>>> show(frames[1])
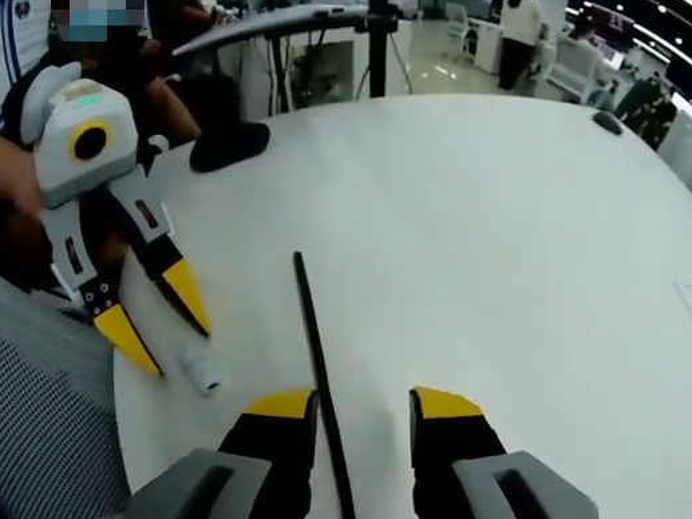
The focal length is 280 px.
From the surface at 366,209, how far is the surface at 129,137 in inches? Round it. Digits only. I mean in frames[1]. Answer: 8
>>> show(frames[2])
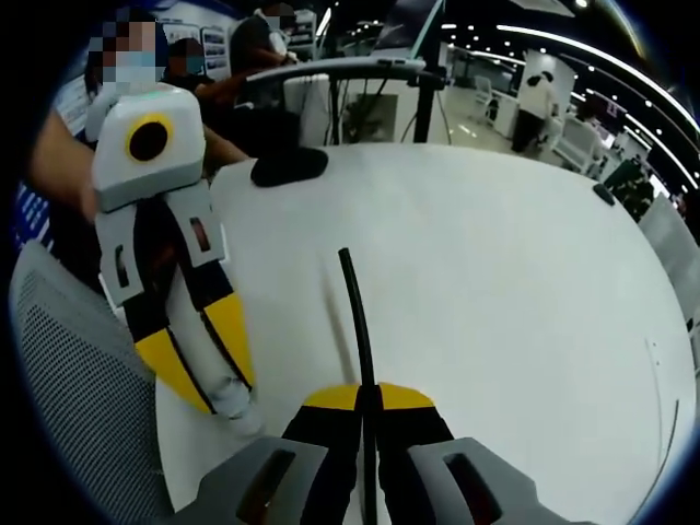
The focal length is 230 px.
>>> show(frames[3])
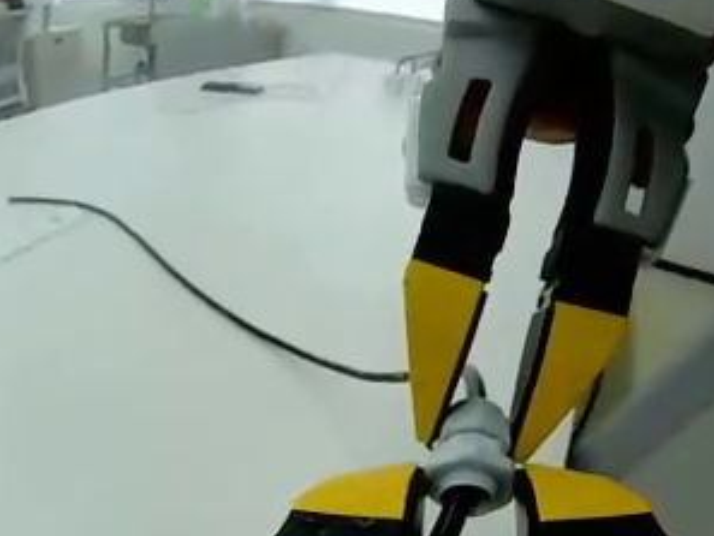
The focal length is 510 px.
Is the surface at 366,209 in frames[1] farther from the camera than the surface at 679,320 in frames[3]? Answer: No
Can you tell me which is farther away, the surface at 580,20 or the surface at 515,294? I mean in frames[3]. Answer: surface at 515,294
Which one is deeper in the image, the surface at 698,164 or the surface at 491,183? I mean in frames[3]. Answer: surface at 698,164
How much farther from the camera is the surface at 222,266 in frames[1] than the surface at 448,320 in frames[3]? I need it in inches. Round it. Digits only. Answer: 3
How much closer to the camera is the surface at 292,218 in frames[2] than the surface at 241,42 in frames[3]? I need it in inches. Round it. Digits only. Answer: 62
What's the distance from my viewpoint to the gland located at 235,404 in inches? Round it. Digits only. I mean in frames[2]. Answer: 3
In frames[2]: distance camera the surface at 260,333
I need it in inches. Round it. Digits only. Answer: 6
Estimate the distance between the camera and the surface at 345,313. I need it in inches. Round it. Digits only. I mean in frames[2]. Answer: 6
